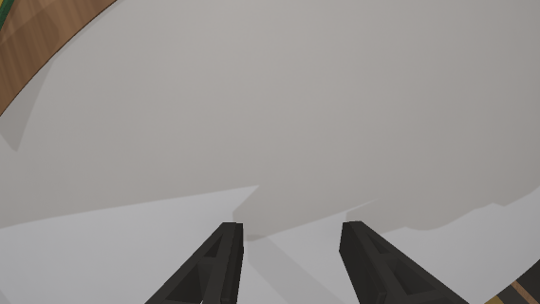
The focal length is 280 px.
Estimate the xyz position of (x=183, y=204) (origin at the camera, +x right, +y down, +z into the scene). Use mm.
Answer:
(-33, 20, 102)

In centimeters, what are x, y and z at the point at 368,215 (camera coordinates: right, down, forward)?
(3.9, 2.5, 10.3)

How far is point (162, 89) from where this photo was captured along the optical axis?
9.1 centimetres

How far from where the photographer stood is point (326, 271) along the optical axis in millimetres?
109

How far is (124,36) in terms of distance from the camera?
86 millimetres

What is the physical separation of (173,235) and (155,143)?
3.8 centimetres

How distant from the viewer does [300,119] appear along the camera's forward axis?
0.09 metres

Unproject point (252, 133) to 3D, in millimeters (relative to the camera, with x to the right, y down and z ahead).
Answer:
(-6, -6, 95)

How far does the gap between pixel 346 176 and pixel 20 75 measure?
14.8cm

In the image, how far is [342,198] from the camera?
10.1 cm

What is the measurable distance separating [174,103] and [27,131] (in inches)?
3.15

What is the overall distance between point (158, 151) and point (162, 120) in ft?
0.04

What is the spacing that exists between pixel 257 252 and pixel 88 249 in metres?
0.08

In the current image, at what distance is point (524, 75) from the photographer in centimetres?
8.8

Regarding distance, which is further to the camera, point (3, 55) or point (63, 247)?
point (63, 247)

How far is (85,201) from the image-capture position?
0.335 ft

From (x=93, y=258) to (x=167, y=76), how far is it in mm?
96

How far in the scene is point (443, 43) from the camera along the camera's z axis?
8.6 centimetres

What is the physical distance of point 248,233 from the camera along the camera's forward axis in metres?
0.10
